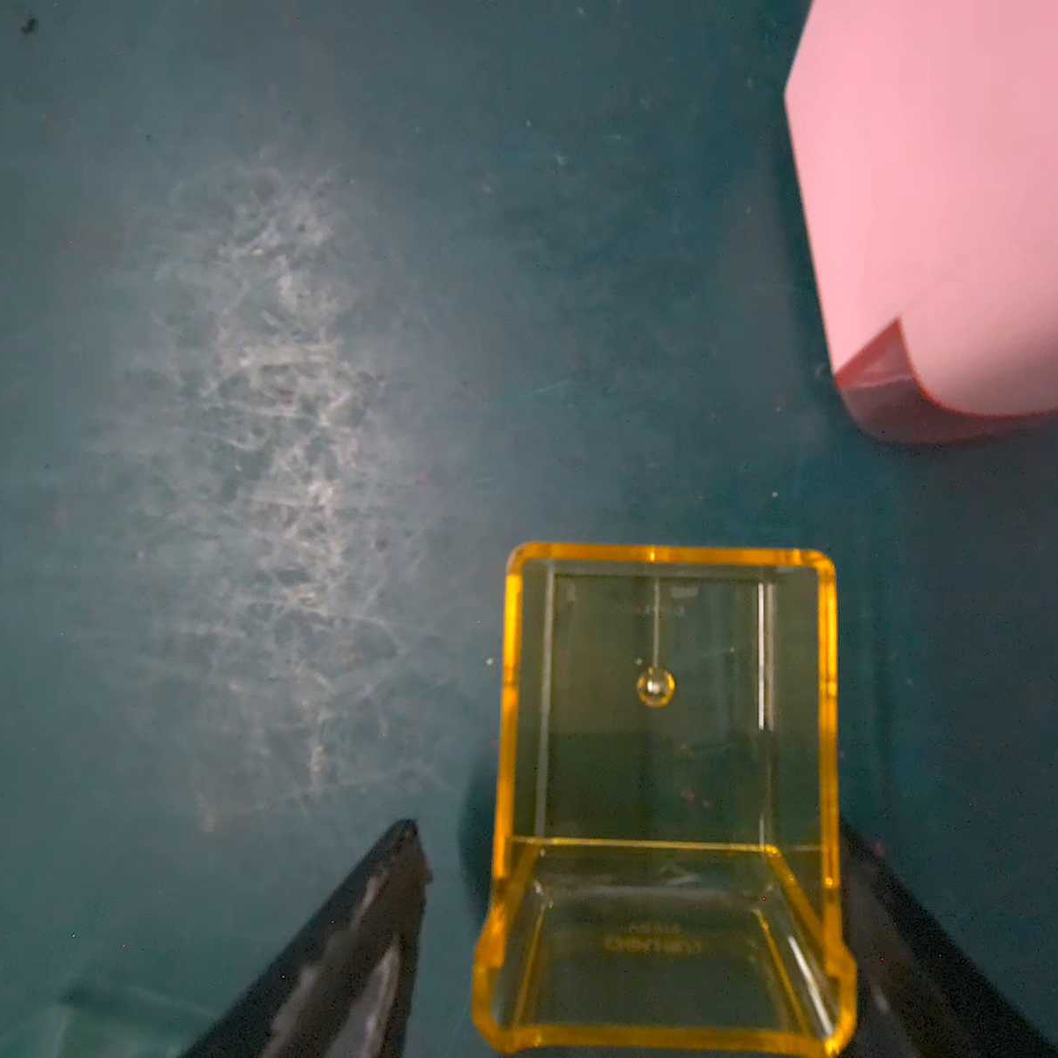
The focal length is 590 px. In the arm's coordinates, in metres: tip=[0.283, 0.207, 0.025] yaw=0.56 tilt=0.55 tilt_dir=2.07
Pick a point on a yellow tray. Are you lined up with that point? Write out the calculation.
Yellow tray: at (667, 714)
Where the gripper would land: (605, 827)
Error right in the image ~ 0.010 m
Error up in the image ~ 0.018 m
Image right, in the arm's axes = (cos(yaw), sin(yaw)) = (cos(0.56), sin(0.56)) = (0.847, 0.531)
Image up, in the arm's axes = (-sin(yaw), cos(yaw)) = (-0.531, 0.847)
Move = error right * image right + error up * image up = 0.010 * (0.847, 0.531) + 0.018 * (-0.531, 0.847) = (-0.001, 0.021) m
New position = tip + move = (0.283, 0.207) + (-0.001, 0.021) = (0.282, 0.228) m
Distance to move = sqrt((-0.001)**2 + 0.021**2) = 0.021 m
Lined up (within 0.02 m)? 0.021 >= 0.02, so no
